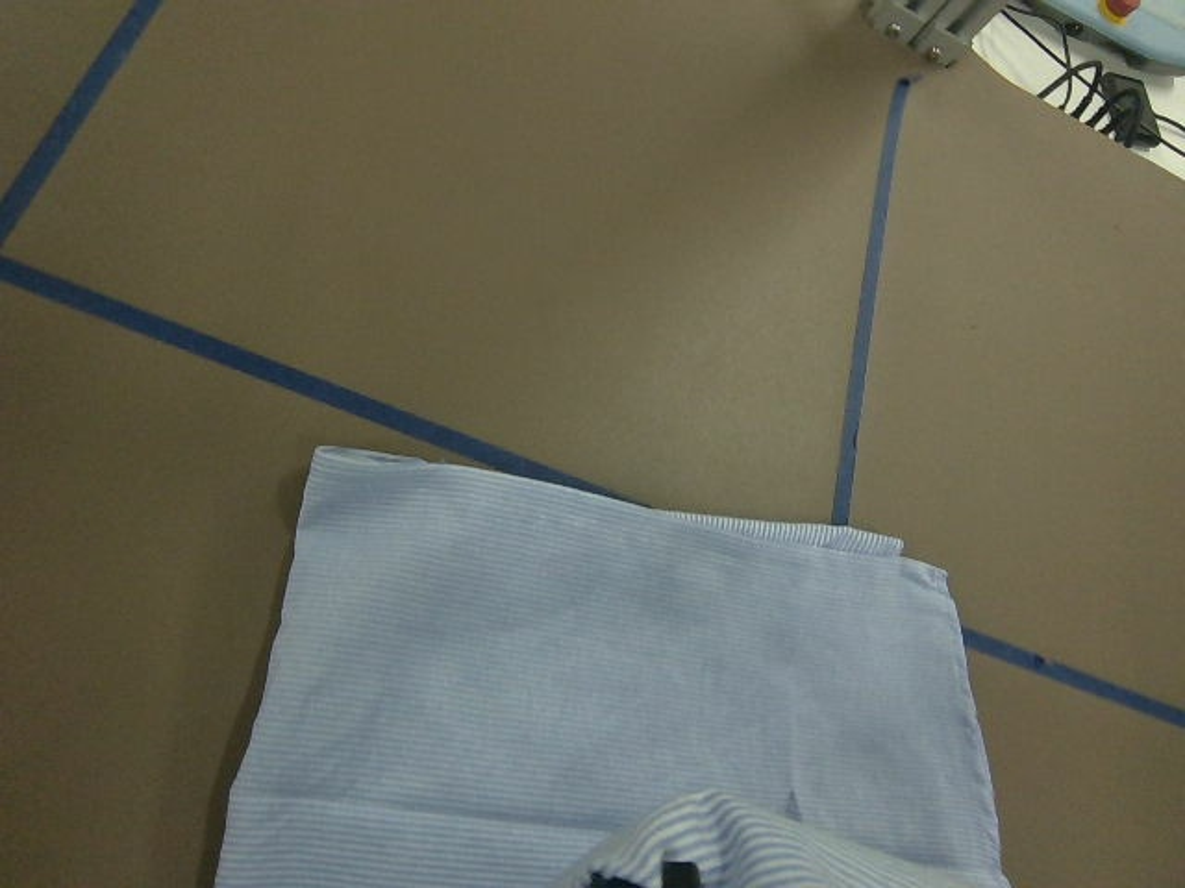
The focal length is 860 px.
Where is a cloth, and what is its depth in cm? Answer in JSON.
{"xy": [515, 665], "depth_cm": 35.5}
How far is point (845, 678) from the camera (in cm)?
39.6
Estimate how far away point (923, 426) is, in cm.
47.6
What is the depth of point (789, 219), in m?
0.49
